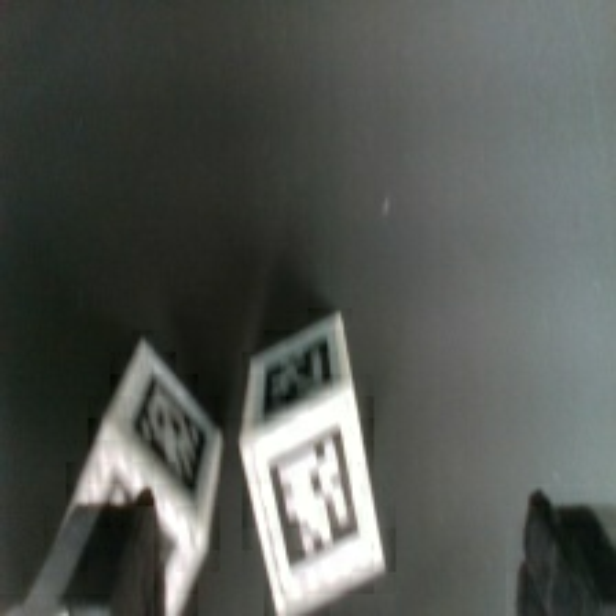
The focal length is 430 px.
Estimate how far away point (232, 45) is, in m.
0.124
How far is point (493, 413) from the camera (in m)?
0.148
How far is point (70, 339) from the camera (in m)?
0.137
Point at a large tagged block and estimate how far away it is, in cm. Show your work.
Pixel: (301, 444)
Edges: (248, 476), (365, 455)
Span in the image = √((365 − 248)² + (476 − 455)²) = 119 px
Real span ≈ 3.1 cm
Distance = focal length × real span / span in the image = 430 × 3.1 / 119 = 11.2 cm
